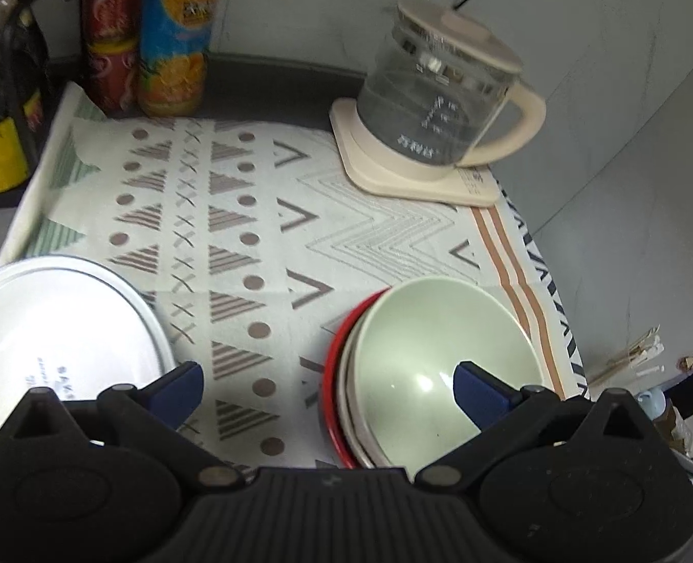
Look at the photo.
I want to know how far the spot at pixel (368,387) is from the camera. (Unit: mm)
about 272 millimetres

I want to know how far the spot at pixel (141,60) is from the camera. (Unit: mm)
about 311 millimetres

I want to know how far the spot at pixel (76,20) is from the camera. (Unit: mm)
about 265 millimetres

